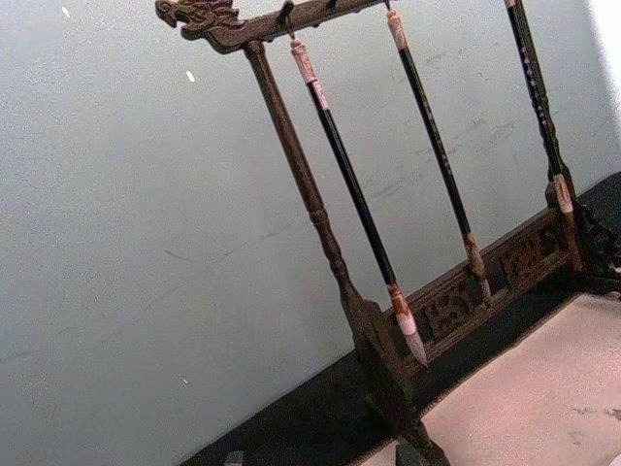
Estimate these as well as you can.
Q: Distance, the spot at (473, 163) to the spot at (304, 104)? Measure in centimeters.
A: They're about 24.0 cm apart.
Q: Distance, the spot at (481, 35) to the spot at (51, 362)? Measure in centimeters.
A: They're about 59.4 cm apart.
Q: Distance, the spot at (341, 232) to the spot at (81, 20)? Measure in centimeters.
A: They're about 31.8 cm apart.
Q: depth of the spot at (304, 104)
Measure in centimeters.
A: I'd say 40.3 cm.
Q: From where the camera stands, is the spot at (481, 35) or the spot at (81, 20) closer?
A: The spot at (81, 20) sits closer.
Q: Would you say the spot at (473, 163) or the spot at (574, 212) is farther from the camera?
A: The spot at (473, 163), by depth.
